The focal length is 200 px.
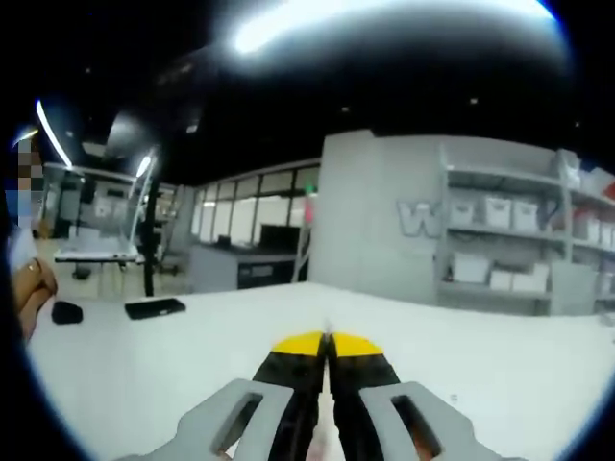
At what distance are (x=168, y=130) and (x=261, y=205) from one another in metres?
4.032

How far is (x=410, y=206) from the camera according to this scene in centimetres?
232.5

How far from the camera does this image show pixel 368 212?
2530 millimetres

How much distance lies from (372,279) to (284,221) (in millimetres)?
3018

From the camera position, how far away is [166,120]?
334 mm

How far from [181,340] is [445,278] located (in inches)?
90.04

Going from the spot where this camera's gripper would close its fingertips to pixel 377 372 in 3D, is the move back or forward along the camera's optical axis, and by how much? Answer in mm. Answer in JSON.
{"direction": "back", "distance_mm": 59}

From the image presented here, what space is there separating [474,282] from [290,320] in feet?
6.403

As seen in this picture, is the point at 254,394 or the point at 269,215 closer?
the point at 254,394

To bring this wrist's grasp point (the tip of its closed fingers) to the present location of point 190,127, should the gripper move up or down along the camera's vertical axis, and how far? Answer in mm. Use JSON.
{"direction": "up", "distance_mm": 301}

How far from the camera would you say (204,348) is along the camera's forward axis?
288 millimetres

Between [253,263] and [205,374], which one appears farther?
[253,263]

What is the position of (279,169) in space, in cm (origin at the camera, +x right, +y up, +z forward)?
(-86.0, 143.3, 399.1)

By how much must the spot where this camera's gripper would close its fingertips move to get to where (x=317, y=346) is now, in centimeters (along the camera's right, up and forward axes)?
(-1.3, 0.4, -4.0)

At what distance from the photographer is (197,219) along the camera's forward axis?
5042 mm

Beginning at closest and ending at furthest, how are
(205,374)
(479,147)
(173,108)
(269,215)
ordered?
(205,374) < (173,108) < (479,147) < (269,215)

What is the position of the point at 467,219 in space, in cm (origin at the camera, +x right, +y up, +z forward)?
(141.5, 18.7, 159.7)

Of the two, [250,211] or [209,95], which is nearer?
[209,95]

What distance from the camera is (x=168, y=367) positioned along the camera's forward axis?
0.196 metres

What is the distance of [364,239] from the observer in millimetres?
2547

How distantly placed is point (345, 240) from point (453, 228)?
4.500 ft

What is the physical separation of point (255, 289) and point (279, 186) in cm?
359.1

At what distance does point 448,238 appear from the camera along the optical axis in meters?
2.053

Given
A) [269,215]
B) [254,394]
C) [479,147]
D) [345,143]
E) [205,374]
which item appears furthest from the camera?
[269,215]

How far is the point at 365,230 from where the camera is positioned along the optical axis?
8.347 feet

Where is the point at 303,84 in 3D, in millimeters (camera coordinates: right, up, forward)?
(-206, 1810, 1876)

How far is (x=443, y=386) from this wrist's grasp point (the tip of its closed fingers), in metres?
0.290
